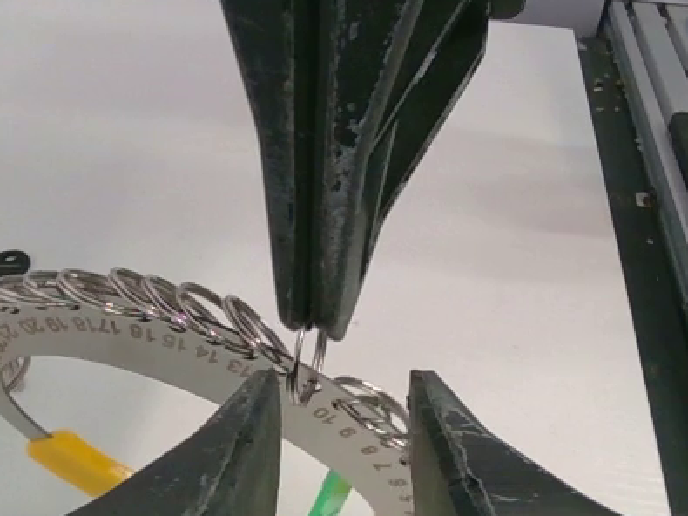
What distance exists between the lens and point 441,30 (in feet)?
0.488

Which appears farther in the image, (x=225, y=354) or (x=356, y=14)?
(x=225, y=354)

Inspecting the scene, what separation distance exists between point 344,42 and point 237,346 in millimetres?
74

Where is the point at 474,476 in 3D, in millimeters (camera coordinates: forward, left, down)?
(89, -16, 26)

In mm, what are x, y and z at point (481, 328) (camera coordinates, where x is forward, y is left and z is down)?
(372, -69, 35)

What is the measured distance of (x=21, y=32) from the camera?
61.1 centimetres

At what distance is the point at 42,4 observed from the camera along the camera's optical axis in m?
0.655

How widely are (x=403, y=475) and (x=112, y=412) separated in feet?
0.623

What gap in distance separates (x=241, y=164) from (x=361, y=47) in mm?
357

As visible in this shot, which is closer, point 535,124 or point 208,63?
point 535,124

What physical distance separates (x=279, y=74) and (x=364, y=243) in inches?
1.56

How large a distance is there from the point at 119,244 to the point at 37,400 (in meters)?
0.109

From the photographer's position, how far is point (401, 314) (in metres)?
0.377

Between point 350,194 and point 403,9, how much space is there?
33 millimetres

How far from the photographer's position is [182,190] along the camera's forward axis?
45.2 centimetres

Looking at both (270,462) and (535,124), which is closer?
(270,462)

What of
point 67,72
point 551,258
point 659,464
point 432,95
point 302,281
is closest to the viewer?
point 302,281

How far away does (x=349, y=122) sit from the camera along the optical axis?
0.131 m

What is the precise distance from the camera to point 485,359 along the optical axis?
0.355 metres

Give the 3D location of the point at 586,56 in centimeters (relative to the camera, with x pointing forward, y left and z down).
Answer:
(63.8, -20.4, -16.9)

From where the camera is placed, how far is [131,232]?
1.383 ft

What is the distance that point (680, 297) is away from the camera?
41.0cm

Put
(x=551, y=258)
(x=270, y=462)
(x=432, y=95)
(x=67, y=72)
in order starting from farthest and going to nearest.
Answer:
(x=67, y=72), (x=551, y=258), (x=432, y=95), (x=270, y=462)
